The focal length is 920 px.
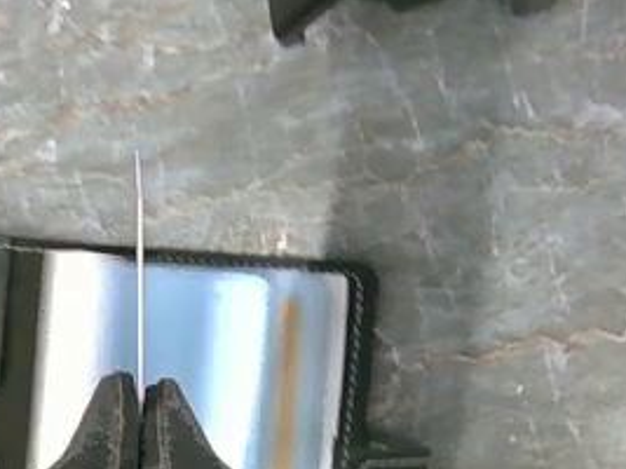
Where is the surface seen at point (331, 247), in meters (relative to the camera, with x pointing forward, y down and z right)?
(0.238, 0.003, 0.004)

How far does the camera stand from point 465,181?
233 mm

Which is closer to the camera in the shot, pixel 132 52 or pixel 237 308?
pixel 237 308

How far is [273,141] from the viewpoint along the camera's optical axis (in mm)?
244

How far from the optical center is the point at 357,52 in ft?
0.793

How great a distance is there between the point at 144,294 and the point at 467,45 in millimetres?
101

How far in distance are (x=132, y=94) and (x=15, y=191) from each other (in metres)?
0.045

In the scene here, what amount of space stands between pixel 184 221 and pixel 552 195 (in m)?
0.092

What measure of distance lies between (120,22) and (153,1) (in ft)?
0.036

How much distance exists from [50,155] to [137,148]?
2.7 centimetres

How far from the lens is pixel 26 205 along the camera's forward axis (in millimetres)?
258

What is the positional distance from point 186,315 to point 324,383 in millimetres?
38

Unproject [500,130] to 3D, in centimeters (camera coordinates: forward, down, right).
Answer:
(23.3, -2.5, 4.4)

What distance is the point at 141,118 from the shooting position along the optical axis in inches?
9.94

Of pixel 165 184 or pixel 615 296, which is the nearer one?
pixel 615 296

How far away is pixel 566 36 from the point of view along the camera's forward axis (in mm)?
232

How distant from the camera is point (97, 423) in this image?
119 mm

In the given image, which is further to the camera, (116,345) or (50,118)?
(50,118)

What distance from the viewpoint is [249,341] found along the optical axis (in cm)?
22.9

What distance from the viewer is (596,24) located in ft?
0.757

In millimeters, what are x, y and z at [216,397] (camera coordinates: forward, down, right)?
(228, 41, -24)
